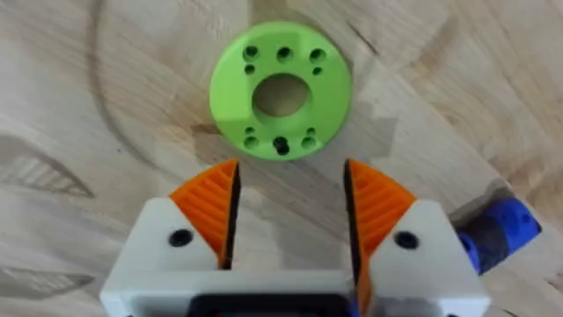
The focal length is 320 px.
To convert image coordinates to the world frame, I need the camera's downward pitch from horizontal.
57°.
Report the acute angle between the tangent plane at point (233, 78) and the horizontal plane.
3°.
